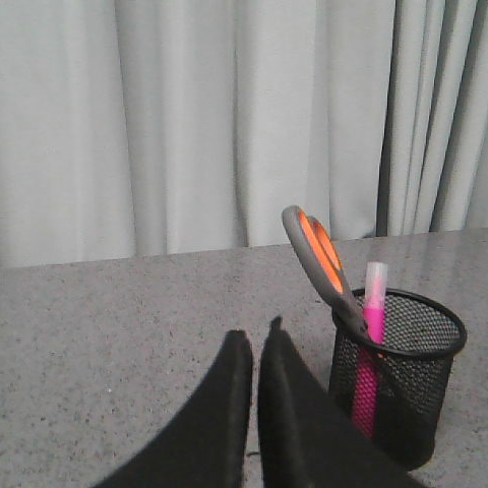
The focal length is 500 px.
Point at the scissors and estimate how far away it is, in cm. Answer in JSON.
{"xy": [315, 251], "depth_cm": 31.5}
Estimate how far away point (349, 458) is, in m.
0.068
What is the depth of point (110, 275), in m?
0.573
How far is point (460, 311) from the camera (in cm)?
55.8
